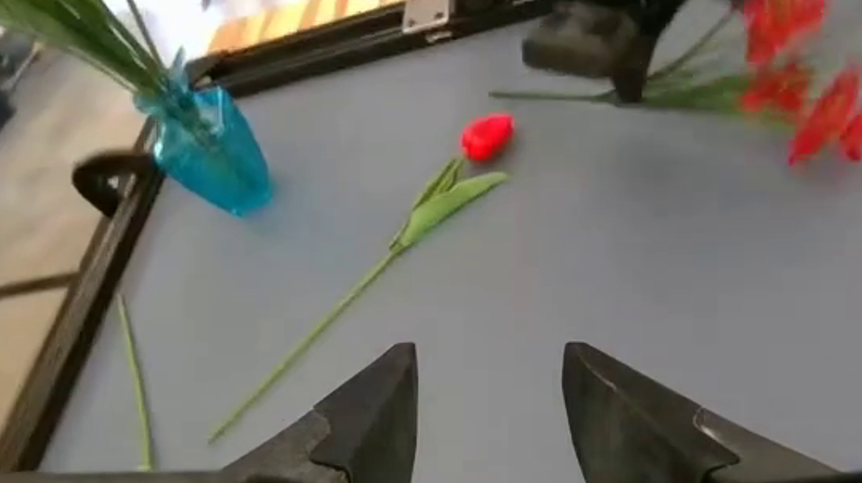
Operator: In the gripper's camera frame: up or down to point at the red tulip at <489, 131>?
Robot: It has to go up to point at the red tulip at <489, 131>.
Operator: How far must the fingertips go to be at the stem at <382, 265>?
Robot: About 29.2 centimeters straight-line.
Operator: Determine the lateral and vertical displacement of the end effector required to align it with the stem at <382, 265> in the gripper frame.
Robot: The sideways and vertical offset from the gripper's axis to the stem at <382, 265> is 5.7 centimeters to the left and 7.0 centimeters down.
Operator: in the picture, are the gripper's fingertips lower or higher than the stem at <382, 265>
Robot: In the picture, the gripper's fingertips appear lower than the stem at <382, 265>.
